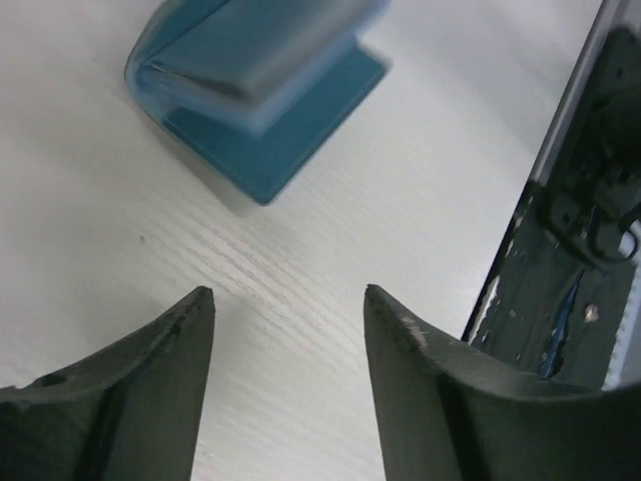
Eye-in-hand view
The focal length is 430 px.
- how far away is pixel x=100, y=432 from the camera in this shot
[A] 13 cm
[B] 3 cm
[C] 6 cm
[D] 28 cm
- [C] 6 cm
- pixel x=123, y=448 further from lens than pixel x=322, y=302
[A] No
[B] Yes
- [A] No
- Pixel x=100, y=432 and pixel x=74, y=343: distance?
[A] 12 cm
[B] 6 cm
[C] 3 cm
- [A] 12 cm
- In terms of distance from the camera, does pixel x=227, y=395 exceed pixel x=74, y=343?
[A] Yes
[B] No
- [A] Yes
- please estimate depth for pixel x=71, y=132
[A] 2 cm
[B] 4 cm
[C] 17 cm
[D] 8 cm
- [C] 17 cm
